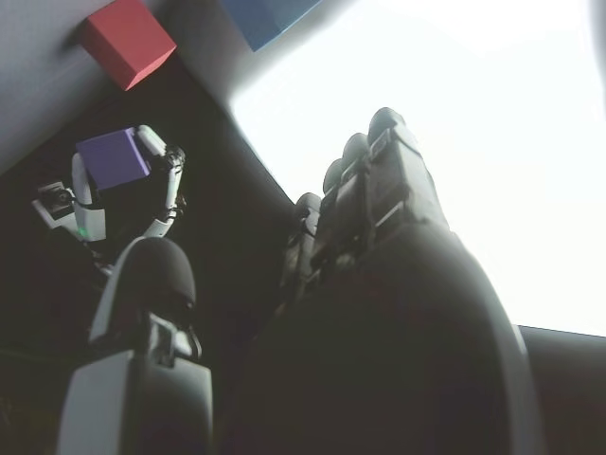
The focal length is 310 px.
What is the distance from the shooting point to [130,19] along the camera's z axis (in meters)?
0.33

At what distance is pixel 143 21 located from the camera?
336 millimetres

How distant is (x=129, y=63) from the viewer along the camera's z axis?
325 millimetres

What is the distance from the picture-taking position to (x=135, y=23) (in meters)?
0.33

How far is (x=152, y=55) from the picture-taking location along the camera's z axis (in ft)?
1.11
